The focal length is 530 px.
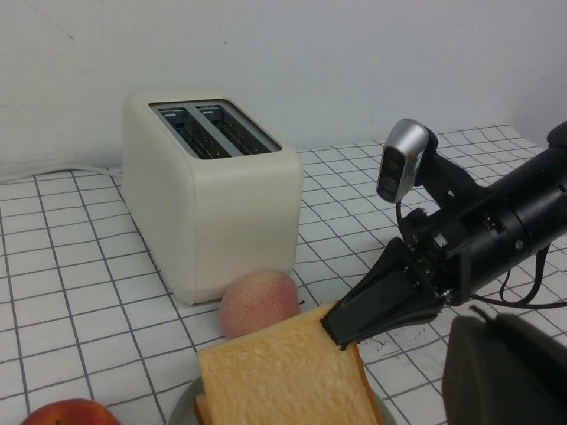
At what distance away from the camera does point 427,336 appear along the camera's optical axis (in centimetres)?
55.4

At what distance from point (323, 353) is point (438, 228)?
120 mm

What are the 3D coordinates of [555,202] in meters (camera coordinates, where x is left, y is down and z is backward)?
(-0.176, -0.007, -0.349)

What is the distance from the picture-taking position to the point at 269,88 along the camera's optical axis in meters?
0.835

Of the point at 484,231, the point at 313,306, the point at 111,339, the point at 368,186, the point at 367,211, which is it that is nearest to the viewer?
the point at 484,231

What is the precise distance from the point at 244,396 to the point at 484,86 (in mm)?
877

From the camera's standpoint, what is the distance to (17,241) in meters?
0.600

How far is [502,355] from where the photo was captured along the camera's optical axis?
0.318ft

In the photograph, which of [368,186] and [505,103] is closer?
[368,186]

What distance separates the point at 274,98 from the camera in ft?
2.782

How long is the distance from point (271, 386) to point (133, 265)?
27.9cm

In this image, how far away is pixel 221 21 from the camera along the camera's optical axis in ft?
2.465

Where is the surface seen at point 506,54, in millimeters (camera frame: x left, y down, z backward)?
(-421, -299, -1022)

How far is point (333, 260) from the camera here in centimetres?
64.9

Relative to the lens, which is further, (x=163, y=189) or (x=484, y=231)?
(x=163, y=189)

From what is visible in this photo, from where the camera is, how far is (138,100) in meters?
0.580

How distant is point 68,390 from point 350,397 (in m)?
0.233

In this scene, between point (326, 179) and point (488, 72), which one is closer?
point (326, 179)

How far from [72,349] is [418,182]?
0.334 metres

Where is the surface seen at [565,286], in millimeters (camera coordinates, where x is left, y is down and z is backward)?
(-347, 91, -663)

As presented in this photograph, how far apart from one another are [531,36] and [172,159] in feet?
2.749

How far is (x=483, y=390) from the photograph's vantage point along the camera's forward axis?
3.49 inches

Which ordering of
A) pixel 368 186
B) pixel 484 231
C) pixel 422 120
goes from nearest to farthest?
pixel 484 231
pixel 368 186
pixel 422 120
